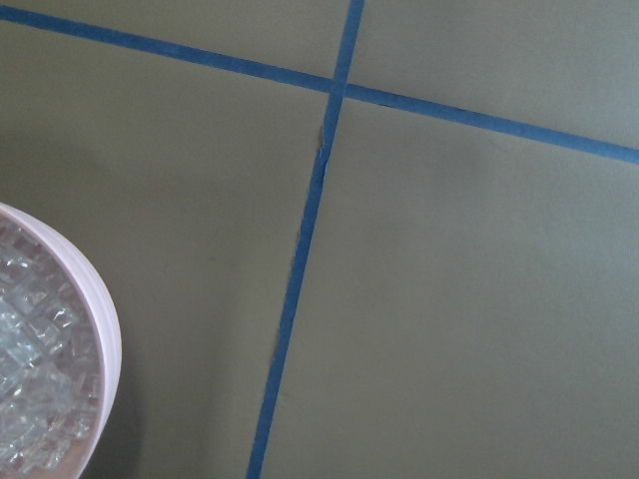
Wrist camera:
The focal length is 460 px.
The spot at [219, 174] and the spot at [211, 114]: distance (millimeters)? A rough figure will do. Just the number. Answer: 43
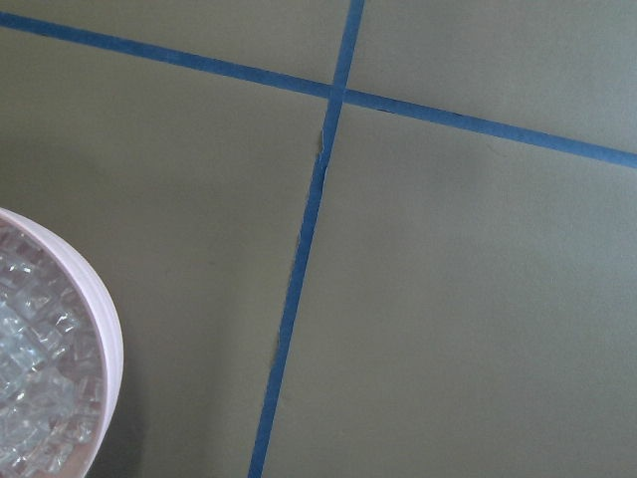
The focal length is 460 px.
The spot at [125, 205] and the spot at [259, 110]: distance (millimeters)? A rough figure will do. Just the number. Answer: 119
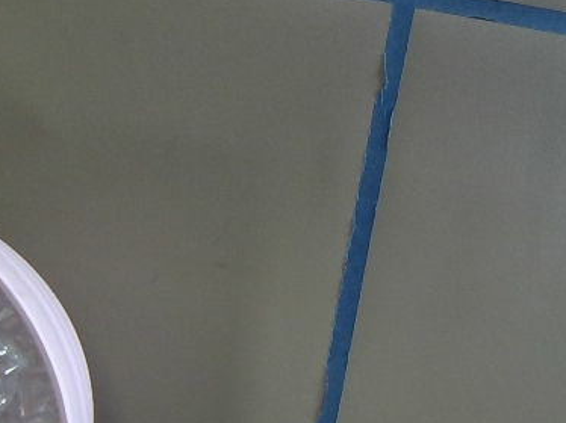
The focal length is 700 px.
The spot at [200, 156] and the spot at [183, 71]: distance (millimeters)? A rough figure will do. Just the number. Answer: 40
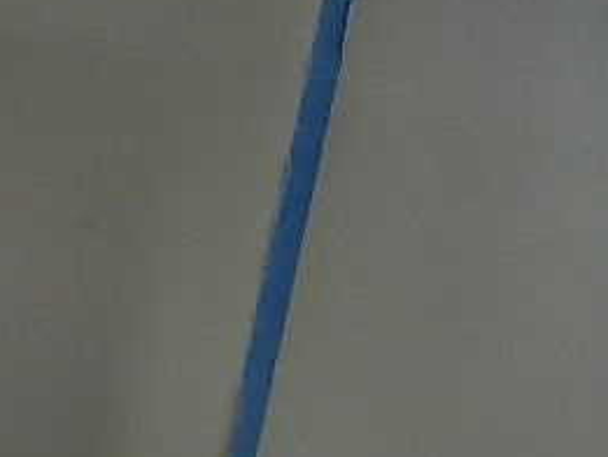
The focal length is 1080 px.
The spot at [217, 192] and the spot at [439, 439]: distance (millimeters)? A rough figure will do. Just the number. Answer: 105
